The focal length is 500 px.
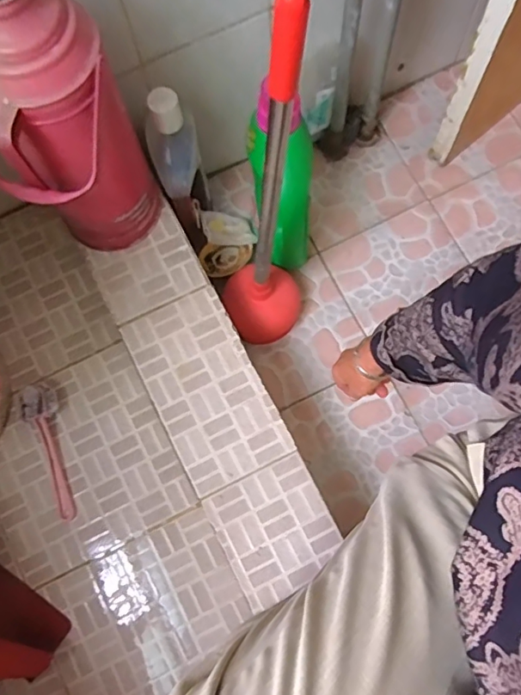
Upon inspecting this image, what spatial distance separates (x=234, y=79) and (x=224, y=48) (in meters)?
0.057

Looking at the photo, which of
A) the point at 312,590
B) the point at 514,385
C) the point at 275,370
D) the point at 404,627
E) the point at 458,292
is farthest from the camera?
the point at 275,370

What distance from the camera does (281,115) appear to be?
21.23 inches

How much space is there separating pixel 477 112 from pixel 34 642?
3.888 ft

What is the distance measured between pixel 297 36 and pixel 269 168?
15.8 centimetres

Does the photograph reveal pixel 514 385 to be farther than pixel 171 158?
No

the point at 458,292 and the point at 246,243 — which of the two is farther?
the point at 246,243

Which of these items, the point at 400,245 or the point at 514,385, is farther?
the point at 400,245

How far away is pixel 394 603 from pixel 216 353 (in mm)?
519

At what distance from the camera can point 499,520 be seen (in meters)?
0.263

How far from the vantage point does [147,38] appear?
2.498 feet

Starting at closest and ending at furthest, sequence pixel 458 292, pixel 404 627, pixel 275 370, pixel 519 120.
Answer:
pixel 404 627 < pixel 458 292 < pixel 275 370 < pixel 519 120

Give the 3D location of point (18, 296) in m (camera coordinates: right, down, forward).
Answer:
(-0.390, -0.077, 0.842)

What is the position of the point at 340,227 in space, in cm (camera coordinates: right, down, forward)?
(15.4, -22.3, 101.0)

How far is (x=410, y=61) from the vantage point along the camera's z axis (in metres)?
1.046

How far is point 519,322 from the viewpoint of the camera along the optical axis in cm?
28.3

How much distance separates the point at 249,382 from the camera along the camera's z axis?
2.501 ft

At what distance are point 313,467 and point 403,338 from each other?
0.416m

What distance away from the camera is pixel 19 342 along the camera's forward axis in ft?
2.696

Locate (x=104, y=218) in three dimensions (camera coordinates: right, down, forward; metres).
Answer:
(-0.222, -0.179, 0.759)

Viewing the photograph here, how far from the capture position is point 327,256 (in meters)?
1.000

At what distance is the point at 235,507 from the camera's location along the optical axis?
2.313 feet

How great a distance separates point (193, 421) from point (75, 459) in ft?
0.652
